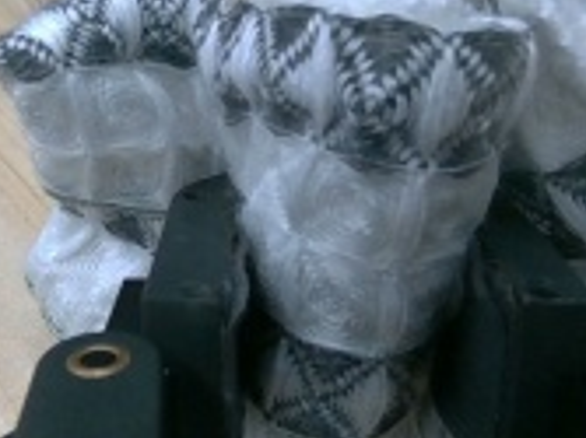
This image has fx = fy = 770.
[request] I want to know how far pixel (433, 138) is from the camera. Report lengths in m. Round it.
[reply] Close to 0.07 metres.
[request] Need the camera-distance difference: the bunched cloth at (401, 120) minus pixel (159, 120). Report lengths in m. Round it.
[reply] -0.02 metres, approximately.
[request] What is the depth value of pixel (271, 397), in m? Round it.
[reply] 0.08 metres or so.
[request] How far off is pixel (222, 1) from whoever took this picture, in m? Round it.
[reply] Estimated at 0.08 metres.
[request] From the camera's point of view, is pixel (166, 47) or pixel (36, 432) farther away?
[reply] I think pixel (166, 47).
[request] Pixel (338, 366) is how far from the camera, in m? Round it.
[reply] Maybe 0.08 metres.
